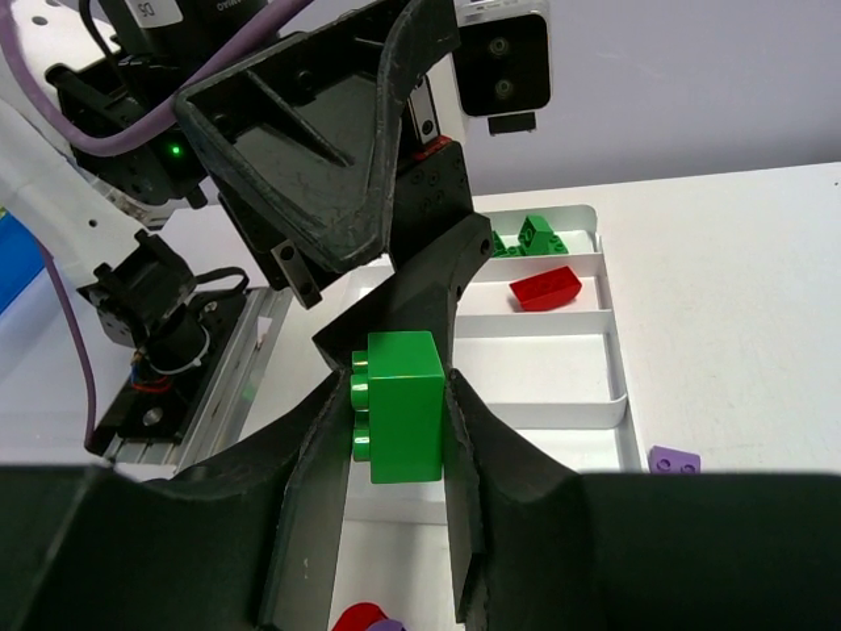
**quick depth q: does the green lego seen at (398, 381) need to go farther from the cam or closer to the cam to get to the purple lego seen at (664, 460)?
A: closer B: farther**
B

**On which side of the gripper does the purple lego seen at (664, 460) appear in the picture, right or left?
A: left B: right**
B

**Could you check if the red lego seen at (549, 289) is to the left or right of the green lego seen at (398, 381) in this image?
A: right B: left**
A

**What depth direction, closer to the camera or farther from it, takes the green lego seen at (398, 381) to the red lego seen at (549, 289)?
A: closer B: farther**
B

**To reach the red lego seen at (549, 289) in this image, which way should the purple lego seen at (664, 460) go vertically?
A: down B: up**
B

